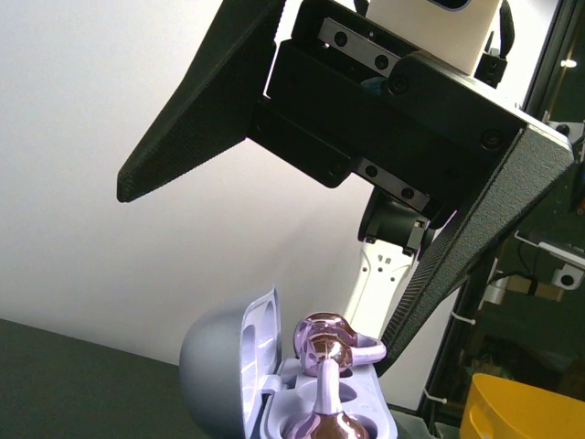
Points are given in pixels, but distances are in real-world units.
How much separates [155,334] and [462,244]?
0.695 metres

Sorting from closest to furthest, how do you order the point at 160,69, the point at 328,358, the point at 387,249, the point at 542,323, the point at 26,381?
the point at 328,358, the point at 387,249, the point at 26,381, the point at 160,69, the point at 542,323

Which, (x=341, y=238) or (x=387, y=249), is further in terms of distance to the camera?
(x=341, y=238)

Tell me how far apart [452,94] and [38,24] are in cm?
76.1

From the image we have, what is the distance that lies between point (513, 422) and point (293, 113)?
759 mm

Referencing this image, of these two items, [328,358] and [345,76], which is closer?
[328,358]

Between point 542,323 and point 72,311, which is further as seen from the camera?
point 542,323

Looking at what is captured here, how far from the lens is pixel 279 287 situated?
70.7 centimetres

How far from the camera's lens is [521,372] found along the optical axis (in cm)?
240.8

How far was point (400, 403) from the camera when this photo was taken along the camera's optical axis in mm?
726

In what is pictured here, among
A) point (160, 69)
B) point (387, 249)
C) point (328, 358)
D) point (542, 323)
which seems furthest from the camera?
point (542, 323)

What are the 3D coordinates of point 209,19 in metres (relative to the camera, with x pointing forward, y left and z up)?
(0.666, 0.134, 0.328)

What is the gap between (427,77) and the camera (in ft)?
0.458

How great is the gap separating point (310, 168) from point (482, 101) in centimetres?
7.8

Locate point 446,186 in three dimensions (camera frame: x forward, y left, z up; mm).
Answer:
(162, -65, 14)

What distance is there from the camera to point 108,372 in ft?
2.041

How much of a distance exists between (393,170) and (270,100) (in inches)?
2.52

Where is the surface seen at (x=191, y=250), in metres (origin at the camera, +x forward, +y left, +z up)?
(0.705, 0.173, -0.053)

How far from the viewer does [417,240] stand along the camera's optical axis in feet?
1.525

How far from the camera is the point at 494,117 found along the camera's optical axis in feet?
0.441

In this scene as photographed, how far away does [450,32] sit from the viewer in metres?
0.142

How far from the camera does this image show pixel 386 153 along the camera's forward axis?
0.169 meters

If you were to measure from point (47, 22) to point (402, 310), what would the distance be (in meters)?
0.780
